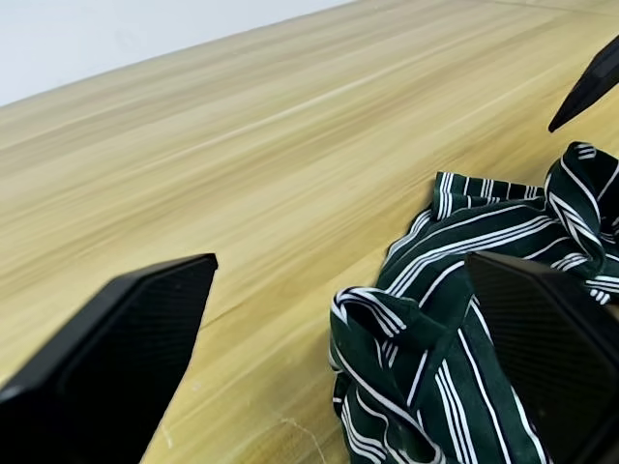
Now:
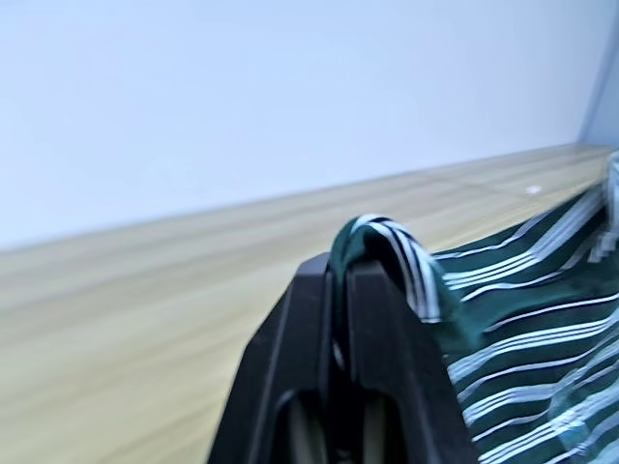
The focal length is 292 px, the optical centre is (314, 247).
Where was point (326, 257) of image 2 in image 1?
moved
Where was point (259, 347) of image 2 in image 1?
on the gripper
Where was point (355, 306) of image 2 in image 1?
on the gripper
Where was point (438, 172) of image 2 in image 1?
out of view
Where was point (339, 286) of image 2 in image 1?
on the gripper
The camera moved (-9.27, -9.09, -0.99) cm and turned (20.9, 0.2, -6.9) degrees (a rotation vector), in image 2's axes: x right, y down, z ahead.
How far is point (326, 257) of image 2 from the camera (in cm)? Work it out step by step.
Match in image 1: it moved, so can't triangulate
Depth ≈ 8.2 cm
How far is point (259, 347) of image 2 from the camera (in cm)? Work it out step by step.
Match in image 1: it moves with the camera, so can't triangulate
Depth ≈ 6.2 cm
